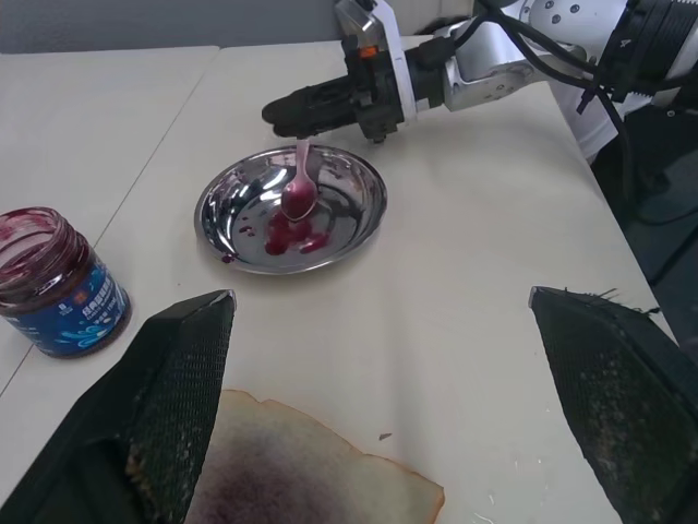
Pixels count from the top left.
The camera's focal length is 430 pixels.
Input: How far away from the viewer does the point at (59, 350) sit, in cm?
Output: I'd estimate 25 centimetres.
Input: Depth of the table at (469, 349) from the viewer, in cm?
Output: Close to 25 centimetres.
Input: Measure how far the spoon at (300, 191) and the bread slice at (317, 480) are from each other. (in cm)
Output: Estimated: 21 centimetres.
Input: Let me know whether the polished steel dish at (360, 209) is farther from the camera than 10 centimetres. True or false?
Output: True.
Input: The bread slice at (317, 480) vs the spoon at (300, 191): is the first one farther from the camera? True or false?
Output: False.
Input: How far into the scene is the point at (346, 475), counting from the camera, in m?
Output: 0.20 metres.
